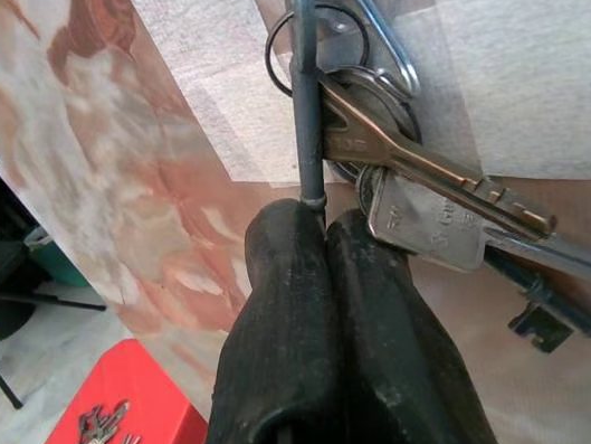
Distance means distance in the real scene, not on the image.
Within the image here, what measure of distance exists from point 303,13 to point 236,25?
0.04 m

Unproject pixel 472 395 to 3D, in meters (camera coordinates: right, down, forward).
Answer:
(0.026, 0.026, 0.068)

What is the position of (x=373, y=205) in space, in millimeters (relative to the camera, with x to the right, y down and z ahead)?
(14, -3, 84)

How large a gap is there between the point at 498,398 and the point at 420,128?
91mm

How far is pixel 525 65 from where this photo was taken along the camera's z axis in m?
0.07

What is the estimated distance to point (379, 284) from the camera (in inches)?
2.76

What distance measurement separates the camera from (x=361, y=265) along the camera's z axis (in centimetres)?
7.5

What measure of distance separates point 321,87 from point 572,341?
83mm

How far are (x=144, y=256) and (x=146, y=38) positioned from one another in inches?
4.35

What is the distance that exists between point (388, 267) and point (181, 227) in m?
0.12

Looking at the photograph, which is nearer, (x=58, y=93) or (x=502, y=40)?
(x=502, y=40)

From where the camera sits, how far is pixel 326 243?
0.09 metres

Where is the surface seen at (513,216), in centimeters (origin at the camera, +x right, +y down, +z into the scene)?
(3.5, -0.1, 7.3)

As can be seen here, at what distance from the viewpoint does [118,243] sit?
210 millimetres

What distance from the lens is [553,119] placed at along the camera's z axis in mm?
76

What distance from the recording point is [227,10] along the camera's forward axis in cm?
10.1

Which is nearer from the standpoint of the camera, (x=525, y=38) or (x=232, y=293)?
(x=525, y=38)

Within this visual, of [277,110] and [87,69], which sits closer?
[277,110]

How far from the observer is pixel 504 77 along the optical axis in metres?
0.08

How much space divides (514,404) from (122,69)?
0.15 metres

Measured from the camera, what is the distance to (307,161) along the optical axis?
91mm

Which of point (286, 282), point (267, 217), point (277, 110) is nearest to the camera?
point (286, 282)

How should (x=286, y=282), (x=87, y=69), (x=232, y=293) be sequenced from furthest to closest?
(x=232, y=293), (x=87, y=69), (x=286, y=282)
